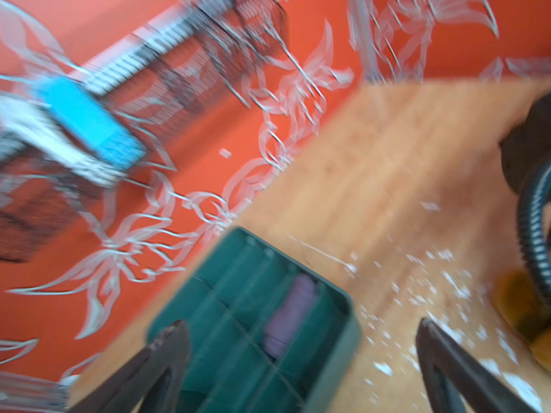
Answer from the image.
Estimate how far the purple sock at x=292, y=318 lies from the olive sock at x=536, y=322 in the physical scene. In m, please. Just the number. 0.279
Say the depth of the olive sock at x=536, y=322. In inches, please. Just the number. 8.9
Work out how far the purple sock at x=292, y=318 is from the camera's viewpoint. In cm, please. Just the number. 32.8
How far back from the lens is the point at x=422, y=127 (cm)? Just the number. 50.3
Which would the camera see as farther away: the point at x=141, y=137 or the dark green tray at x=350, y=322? point at x=141, y=137
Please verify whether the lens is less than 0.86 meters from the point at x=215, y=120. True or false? true
